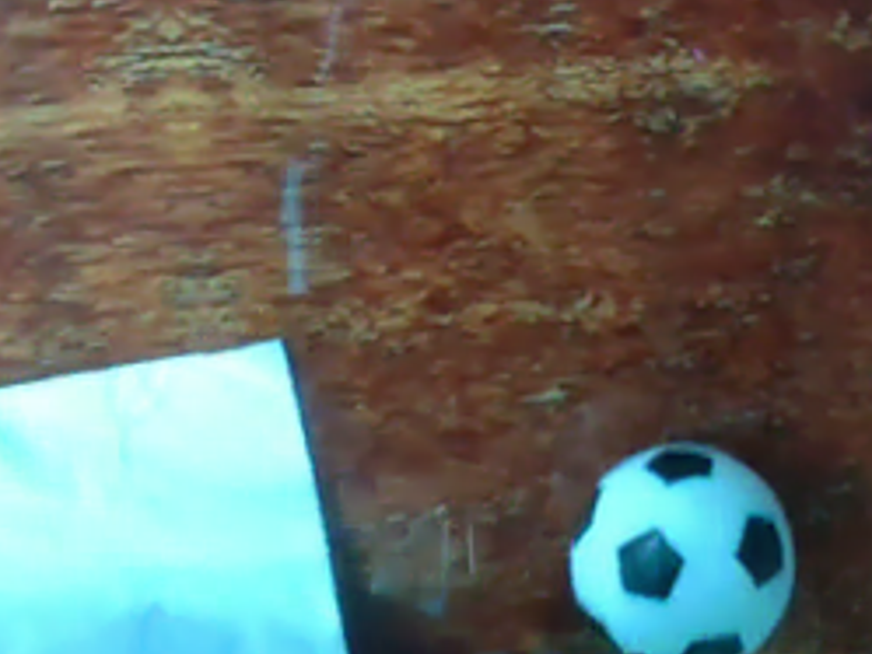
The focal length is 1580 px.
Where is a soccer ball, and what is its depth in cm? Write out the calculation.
Position in the image: (684, 554)
Edge pixels: (604, 477), (765, 638)
Span in pixels = √((765 - 604)² + (638 - 477)²) = 228 px
True span ≈ 3.5 cm
Distance = focal length · true span / span in pixels = 1580 · 3.5 / 228 = 24.3 cm
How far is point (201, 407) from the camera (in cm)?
26.0
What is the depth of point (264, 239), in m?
0.256
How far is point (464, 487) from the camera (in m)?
0.267
